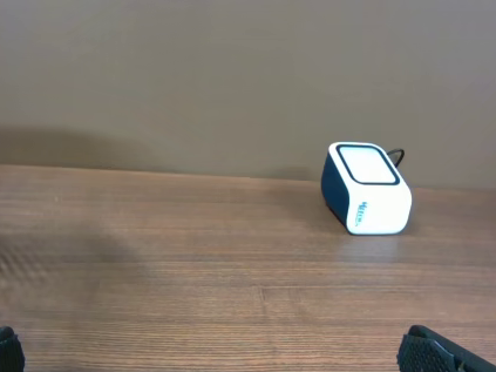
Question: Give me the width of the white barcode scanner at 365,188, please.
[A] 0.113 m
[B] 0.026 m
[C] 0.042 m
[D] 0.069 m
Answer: A

